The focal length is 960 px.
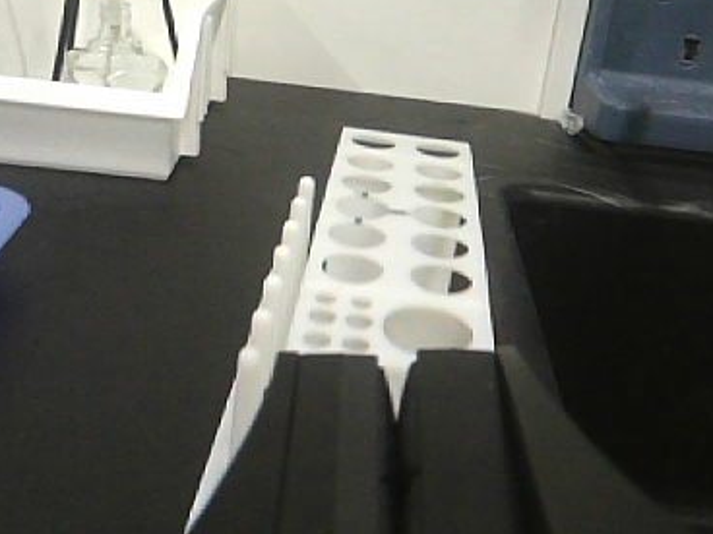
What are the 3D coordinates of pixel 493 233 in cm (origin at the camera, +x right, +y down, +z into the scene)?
(9.0, -2.2, 63.3)

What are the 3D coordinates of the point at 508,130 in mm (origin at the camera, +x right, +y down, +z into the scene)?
(134, -120, 839)

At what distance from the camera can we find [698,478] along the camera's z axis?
80.4 cm

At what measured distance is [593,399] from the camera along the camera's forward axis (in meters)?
0.780

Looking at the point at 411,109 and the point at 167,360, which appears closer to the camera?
the point at 167,360

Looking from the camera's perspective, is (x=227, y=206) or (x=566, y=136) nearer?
(x=227, y=206)

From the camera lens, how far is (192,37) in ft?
2.067

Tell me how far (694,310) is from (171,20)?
45.6 centimetres

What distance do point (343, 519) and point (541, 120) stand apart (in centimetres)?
82.5

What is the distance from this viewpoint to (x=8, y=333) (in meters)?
0.472

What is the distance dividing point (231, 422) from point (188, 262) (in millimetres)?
159

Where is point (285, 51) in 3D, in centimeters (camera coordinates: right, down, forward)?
(-6.7, -20.1, 88.4)

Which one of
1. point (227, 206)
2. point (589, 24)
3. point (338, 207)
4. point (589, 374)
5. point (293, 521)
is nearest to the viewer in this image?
point (293, 521)

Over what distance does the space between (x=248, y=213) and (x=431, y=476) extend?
0.534 m

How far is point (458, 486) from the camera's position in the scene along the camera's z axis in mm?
95

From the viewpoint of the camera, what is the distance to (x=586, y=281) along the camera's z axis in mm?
737

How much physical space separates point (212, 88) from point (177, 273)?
0.298 metres

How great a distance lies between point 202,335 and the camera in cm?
48.7

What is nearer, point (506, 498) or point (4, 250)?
point (506, 498)

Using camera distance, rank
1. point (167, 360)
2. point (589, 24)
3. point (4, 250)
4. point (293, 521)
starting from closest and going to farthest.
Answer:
point (293, 521) < point (167, 360) < point (4, 250) < point (589, 24)

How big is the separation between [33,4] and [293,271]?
440mm

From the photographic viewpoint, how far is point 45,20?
0.757 m

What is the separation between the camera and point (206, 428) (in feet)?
1.389
